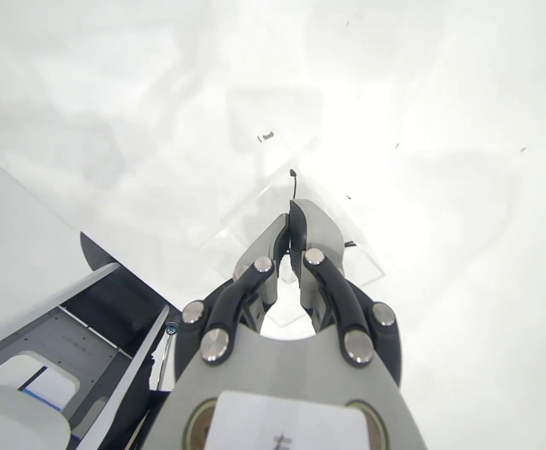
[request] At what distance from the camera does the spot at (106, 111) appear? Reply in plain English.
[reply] 144 mm or so.
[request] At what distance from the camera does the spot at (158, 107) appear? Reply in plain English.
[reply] 139 mm or so.
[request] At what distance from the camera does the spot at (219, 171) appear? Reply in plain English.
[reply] 153 mm or so.
